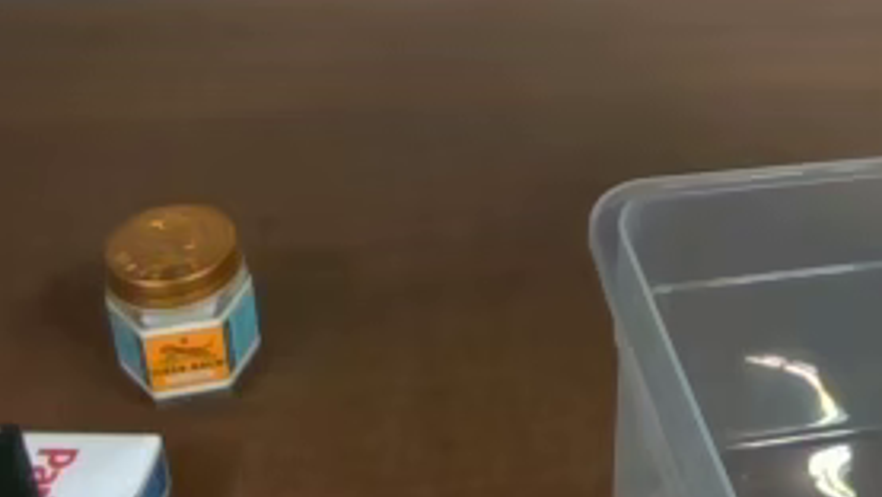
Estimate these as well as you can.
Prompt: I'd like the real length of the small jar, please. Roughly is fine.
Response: roughly 58 mm

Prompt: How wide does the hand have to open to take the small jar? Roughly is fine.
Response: roughly 41 mm

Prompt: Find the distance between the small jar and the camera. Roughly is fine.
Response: roughly 305 mm

